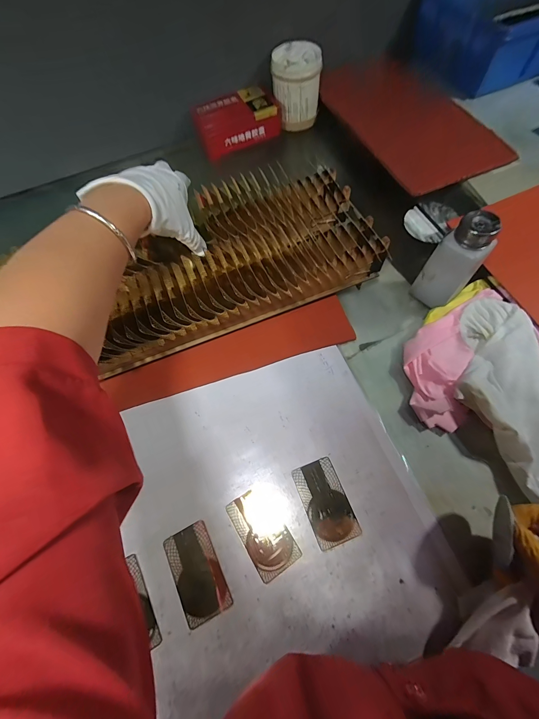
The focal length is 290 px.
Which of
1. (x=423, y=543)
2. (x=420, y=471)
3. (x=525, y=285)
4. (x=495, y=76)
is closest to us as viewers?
(x=423, y=543)

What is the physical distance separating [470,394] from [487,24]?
660 millimetres

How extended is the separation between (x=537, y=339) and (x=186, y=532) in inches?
18.65

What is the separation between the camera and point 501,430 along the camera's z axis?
326mm

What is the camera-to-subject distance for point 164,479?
1.152ft

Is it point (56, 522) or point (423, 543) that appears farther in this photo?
point (423, 543)

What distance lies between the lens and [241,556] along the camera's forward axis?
1.038ft

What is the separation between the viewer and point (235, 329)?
0.41 meters

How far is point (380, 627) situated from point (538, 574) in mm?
148

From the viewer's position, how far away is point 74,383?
0.572 feet

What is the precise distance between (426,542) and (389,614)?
7.8cm

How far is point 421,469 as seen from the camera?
34.7cm

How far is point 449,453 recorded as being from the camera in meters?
0.35

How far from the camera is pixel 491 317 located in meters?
0.37

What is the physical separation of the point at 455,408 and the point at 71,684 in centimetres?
39.5

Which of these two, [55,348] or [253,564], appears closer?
[55,348]

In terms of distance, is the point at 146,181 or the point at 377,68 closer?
the point at 146,181

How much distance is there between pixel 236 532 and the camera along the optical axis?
32.5 centimetres

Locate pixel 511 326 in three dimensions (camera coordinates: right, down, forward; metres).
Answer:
(0.297, -0.041, 0.359)

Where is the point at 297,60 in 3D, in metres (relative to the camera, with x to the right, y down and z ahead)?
(0.050, -0.542, 0.533)

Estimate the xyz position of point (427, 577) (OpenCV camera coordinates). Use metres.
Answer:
(0.161, 0.222, 0.298)

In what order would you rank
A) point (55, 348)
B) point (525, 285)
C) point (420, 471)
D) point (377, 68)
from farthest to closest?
point (377, 68) > point (525, 285) > point (420, 471) > point (55, 348)

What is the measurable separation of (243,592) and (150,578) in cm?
10.1
